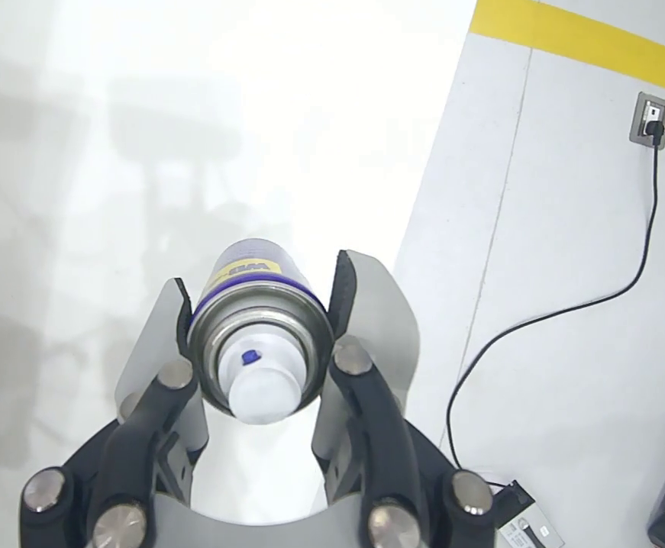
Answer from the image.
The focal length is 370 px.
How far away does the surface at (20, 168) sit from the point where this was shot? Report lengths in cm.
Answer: Approximately 17.1 cm
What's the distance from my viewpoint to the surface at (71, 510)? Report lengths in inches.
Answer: Approximately 2.4 in
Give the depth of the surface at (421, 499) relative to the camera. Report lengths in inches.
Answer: Approximately 2.6 in
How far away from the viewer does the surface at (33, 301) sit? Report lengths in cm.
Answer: Approximately 18.7 cm
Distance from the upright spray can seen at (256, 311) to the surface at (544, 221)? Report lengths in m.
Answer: Approximately 0.988 m
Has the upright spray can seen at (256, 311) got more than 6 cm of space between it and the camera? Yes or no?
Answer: Yes
